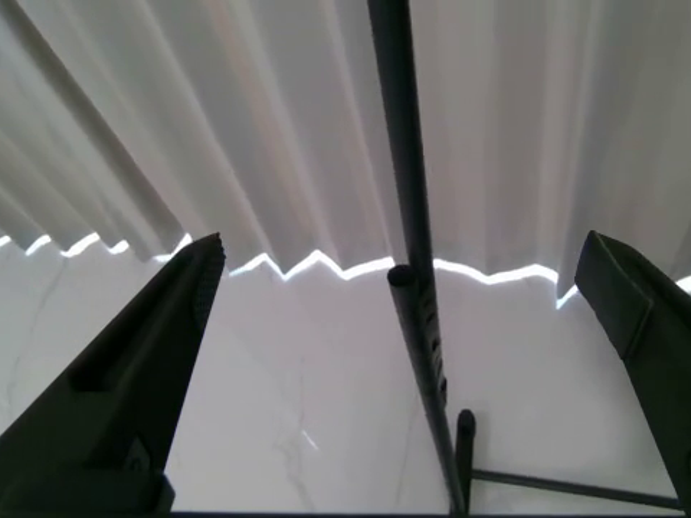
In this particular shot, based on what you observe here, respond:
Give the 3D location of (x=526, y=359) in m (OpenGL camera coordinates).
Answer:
(0.437, -0.241, -1.101)

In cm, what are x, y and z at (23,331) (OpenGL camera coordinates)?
(-101.1, -23.0, -151.1)

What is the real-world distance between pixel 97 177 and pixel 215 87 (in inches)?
22.24

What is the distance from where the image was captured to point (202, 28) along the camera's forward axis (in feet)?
3.042

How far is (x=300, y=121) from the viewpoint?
103.0cm

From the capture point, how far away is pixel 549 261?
118.1 centimetres

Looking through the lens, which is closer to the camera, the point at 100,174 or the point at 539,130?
the point at 539,130

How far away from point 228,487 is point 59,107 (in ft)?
3.288

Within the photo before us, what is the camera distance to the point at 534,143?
95.0 cm

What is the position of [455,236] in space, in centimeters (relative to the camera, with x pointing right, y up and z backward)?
(29.5, 5.8, -122.6)

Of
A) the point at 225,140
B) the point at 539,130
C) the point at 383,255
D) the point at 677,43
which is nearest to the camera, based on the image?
the point at 677,43

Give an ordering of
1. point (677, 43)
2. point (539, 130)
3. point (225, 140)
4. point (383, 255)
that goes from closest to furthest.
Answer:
point (677, 43) → point (539, 130) → point (225, 140) → point (383, 255)

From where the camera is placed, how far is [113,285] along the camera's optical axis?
154.6cm

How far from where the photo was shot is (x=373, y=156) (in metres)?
1.019

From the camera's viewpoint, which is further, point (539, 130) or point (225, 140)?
point (225, 140)

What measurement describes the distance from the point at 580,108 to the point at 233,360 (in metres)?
1.012

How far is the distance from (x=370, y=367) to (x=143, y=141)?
81.0 cm

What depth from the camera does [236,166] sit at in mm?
1188

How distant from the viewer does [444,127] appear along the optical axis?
971 millimetres

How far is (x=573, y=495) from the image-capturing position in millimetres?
897

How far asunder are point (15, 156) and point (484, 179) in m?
1.367

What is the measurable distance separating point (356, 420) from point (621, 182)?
0.790m

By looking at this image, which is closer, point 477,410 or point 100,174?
point 477,410
